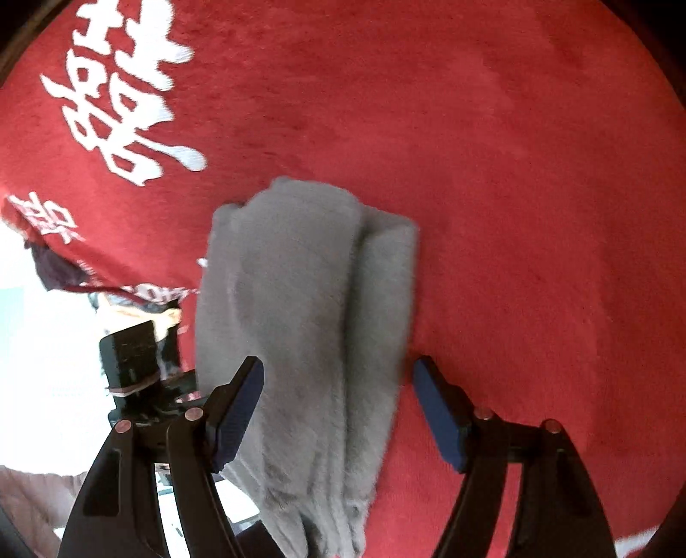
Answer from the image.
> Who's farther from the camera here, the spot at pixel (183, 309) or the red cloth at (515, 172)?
the spot at pixel (183, 309)
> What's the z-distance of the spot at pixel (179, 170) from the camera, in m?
roughly 0.21 meters
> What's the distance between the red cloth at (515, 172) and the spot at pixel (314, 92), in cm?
roughly 13 centimeters
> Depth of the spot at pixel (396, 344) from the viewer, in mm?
roughly 120 millimeters
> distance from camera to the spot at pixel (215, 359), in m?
roughly 0.23 meters
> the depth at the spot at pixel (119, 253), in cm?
roughly 44 centimeters
